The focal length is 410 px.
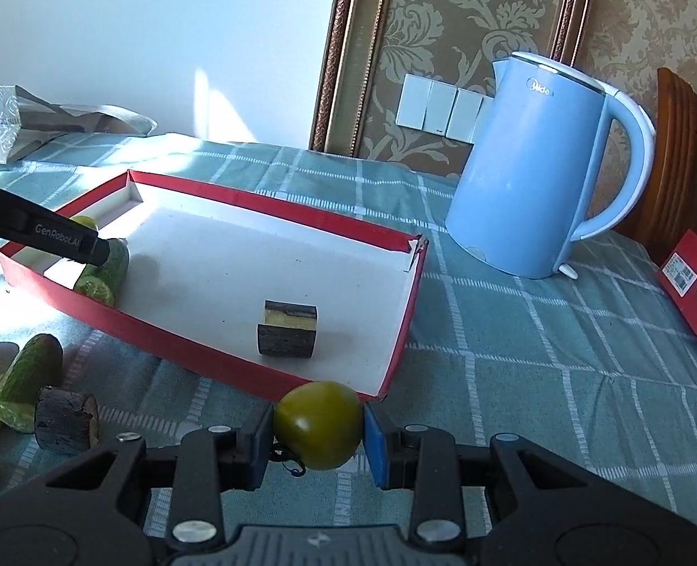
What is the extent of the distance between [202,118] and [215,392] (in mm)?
658

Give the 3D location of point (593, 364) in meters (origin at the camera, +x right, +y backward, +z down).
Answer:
(0.230, -0.334, 0.072)

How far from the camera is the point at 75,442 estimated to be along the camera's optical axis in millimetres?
164

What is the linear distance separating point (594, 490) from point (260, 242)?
0.347 meters

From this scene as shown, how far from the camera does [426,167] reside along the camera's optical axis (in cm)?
70.1

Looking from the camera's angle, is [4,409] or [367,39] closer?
[4,409]

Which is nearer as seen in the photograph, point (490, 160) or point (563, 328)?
point (563, 328)

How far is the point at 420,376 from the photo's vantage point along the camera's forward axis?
0.284 metres

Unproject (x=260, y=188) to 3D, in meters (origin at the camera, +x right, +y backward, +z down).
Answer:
(-0.102, -0.472, -0.111)

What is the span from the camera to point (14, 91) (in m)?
0.384

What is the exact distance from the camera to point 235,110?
2.373 feet

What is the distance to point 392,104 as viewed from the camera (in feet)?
2.098

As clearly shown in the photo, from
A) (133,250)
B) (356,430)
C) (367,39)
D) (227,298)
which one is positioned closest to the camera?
(356,430)

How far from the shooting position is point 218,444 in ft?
0.290

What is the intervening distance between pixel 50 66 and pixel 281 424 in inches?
36.81

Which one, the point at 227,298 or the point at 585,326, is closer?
the point at 227,298

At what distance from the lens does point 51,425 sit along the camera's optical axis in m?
0.161

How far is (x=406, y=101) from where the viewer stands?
633 mm

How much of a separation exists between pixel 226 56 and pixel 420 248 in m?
0.563

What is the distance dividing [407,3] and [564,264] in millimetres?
454

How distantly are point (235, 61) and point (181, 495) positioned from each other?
0.767 m

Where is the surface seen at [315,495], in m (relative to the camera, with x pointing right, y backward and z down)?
(-0.016, -0.199, 0.112)

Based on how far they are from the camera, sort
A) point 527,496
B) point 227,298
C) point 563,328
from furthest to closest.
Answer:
point 563,328 → point 227,298 → point 527,496
